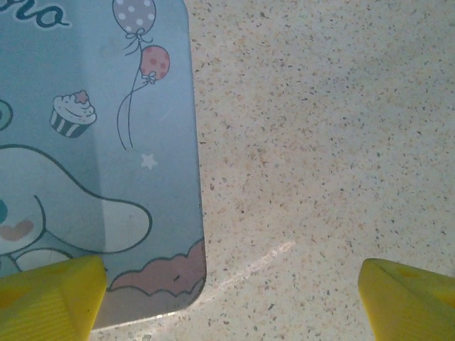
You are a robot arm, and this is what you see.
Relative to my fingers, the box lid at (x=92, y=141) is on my left.
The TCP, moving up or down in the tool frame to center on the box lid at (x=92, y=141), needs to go 3.8 cm up.
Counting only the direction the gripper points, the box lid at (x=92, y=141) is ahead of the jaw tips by 2.1 cm.
